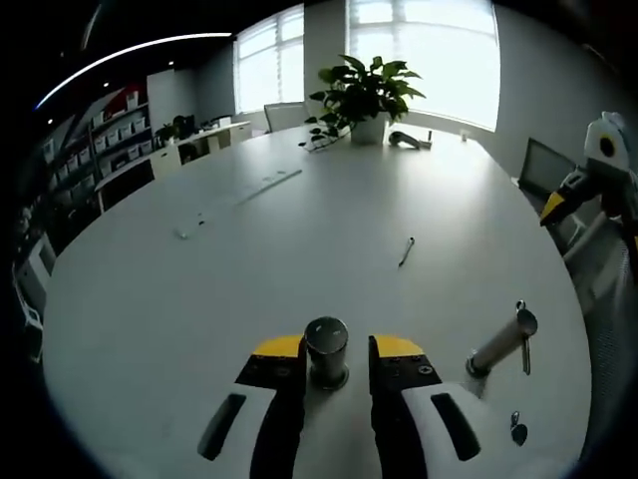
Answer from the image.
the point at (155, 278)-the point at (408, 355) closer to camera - the point at (408, 355)
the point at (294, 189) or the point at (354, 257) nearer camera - the point at (354, 257)
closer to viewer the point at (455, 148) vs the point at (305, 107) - the point at (455, 148)
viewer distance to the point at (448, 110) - 1661 mm
